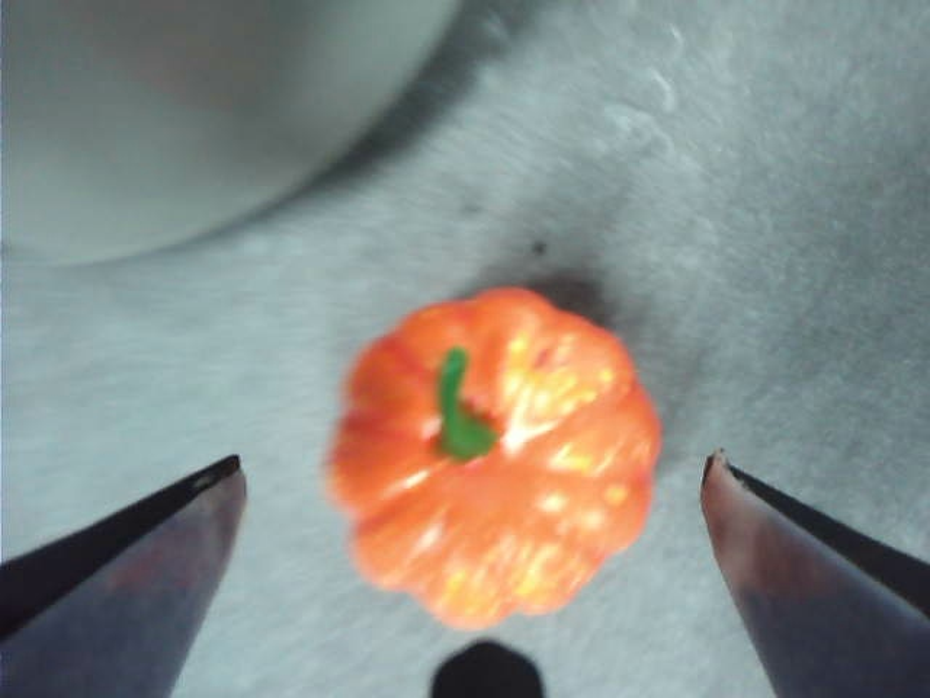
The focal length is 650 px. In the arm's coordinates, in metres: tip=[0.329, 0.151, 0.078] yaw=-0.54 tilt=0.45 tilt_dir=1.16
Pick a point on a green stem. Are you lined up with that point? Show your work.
Green stem: pixel (467, 439)
Going straight down, the gripper lands at: (479, 466)
Error right in the image ~ -0.004 m
Error up in the image ~ 0.006 m
Image right, in the arm's axes = (cos(yaw), sin(yaw)) = (cos(-0.54), sin(-0.54)) = (0.858, -0.514)
Image up, in the arm's axes = (-sin(yaw), cos(yaw)) = (0.514, 0.858)
Move = error right * image right + error up * image up = -0.004 * (0.858, -0.514) + 0.006 * (0.514, 0.858) = (0.000, 0.007) m
Goal = tip + move = (0.329, 0.151) + (0.000, 0.007) = (0.329, 0.158) m
Length of the move = sqrt(0.000**2 + 0.007**2) = 0.007 m
Lined up (within 0.02 m)? 0.007 < 0.02, so yes
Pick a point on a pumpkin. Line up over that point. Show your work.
Pumpkin: pixel (496, 450)
Going straight down, the gripper lands at: (479, 466)
Error right in the image ~ 0.004 m
Error up in the image ~ 0.003 m
Image right, in the arm's axes = (cos(yaw), sin(yaw)) = (cos(-0.54), sin(-0.54)) = (0.858, -0.514)
Image up, in the arm's axes = (-sin(yaw), cos(yaw)) = (0.514, 0.858)
Move = error right * image right + error up * image up = 0.004 * (0.858, -0.514) + 0.003 * (0.514, 0.858) = (0.005, 0.001) m
Goal = tip + move = (0.329, 0.151) + (0.005, 0.001) = (0.334, 0.152) m
Length of the move = sqrt(0.005**2 + 0.001**2) = 0.005 m
Lined up already (within 0.02 m)? 0.005 < 0.02, so yes
